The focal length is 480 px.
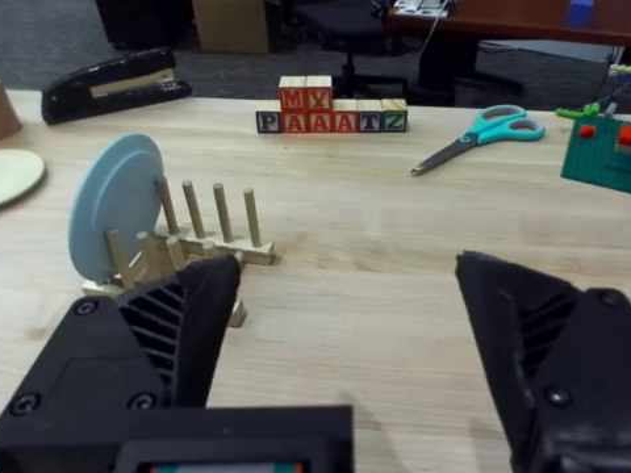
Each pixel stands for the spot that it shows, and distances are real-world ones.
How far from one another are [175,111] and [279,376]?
1.412 ft

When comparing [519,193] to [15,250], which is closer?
[15,250]

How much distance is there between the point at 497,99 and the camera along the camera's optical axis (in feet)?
7.509

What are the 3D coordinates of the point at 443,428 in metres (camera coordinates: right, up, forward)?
(0.078, -0.118, 0.291)

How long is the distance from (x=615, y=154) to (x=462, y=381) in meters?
0.352

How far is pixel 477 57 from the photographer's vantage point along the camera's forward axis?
2.741 m

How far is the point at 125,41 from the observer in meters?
3.042

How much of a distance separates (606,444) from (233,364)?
0.883ft

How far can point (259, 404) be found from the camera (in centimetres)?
31.2

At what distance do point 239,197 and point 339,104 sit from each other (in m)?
0.177

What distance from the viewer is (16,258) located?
0.429m

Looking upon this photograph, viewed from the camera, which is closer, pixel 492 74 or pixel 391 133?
pixel 391 133

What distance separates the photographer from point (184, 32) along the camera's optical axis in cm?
336.4

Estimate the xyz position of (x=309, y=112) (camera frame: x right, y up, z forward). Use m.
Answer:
(-0.006, 0.145, 0.559)

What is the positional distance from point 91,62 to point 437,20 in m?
2.314

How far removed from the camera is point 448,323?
0.352 meters

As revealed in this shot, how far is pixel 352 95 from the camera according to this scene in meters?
2.408

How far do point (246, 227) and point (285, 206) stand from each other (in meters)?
0.045

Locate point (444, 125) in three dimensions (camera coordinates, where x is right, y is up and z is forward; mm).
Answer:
(158, 136, 577)

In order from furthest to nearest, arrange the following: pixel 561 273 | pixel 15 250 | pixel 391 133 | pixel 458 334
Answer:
pixel 391 133 > pixel 15 250 > pixel 561 273 > pixel 458 334

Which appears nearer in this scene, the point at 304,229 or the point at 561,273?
the point at 561,273

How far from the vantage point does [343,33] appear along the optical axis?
1.901 meters

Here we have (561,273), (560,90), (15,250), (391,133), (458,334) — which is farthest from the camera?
(560,90)
